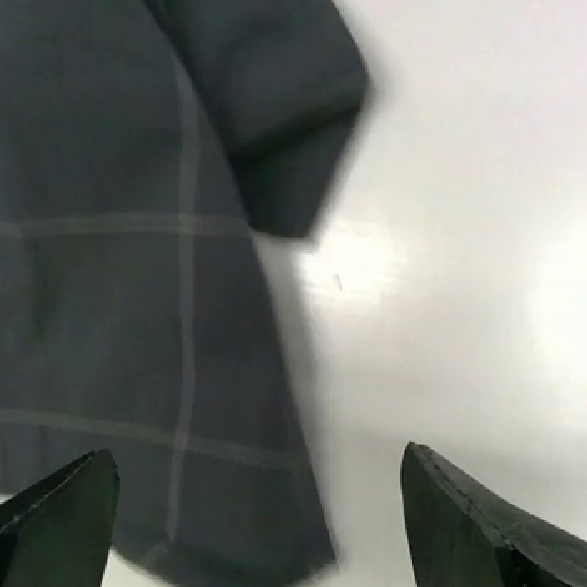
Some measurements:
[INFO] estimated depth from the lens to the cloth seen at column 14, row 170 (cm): 26.7
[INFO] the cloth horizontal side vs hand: left
